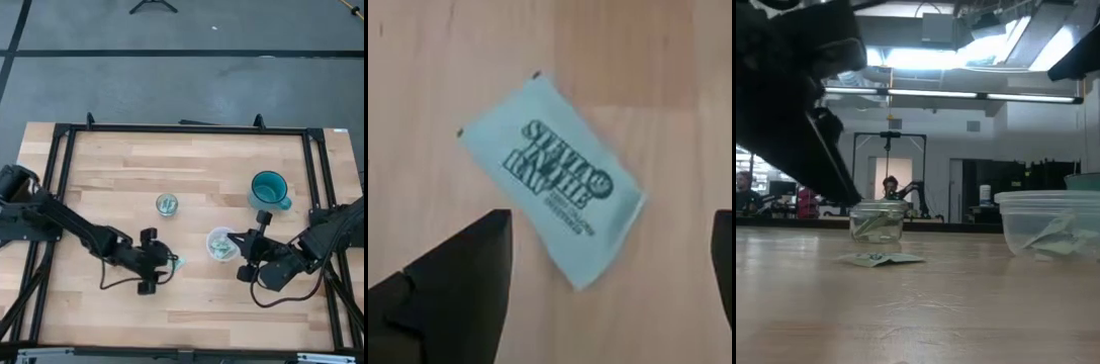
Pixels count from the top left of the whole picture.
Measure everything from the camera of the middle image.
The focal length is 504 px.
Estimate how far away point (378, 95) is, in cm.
16.6
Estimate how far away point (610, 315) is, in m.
0.144
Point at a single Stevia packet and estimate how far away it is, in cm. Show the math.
Location: (554, 178)
Edge pixels: (501, 100), (618, 251)
Apparent span = sqrt((618 - 501)**2 + (251 - 100)**2) = 191 px
Real span ~ 6.0 cm
Distance = focal length * real span / apparent span = 504 * 6.0 / 191 = 15.8 cm
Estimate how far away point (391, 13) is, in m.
0.175
